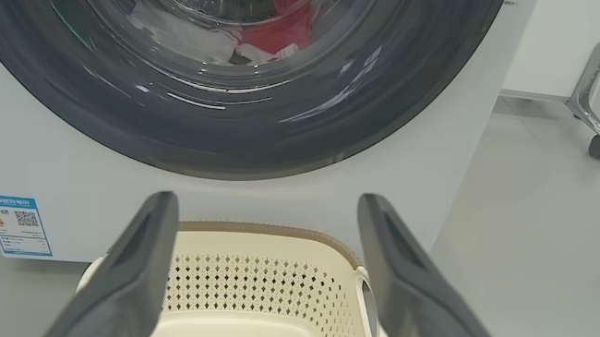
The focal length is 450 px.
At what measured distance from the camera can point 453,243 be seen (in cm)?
81.4

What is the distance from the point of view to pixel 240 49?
1.650ft

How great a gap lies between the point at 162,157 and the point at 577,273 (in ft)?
2.410

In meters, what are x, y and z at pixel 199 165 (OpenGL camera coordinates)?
(-0.105, 0.002, -0.467)

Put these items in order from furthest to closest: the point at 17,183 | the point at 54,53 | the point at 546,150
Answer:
the point at 546,150 > the point at 17,183 > the point at 54,53

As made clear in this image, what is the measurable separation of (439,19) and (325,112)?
130mm

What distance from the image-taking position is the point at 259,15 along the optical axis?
1.651ft

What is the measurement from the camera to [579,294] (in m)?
0.760

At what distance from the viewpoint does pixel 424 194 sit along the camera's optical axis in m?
0.570

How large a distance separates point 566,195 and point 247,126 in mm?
836

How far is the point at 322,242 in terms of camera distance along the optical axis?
556 mm

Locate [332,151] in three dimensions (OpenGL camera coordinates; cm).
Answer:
(3.3, 1.6, -46.1)

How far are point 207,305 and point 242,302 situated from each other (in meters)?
0.047

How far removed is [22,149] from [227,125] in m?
0.248

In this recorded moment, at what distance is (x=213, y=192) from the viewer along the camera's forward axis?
1.792ft

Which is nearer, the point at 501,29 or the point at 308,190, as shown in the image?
the point at 501,29

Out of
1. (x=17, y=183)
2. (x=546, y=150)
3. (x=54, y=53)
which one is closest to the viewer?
(x=54, y=53)

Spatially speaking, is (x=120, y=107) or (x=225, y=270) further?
(x=225, y=270)

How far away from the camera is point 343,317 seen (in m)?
0.546

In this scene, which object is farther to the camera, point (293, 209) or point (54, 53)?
point (293, 209)

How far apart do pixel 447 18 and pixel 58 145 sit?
0.424 meters

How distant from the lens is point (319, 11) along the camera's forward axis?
464mm

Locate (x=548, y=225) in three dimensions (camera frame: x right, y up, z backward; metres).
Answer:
(0.482, -0.113, -0.899)
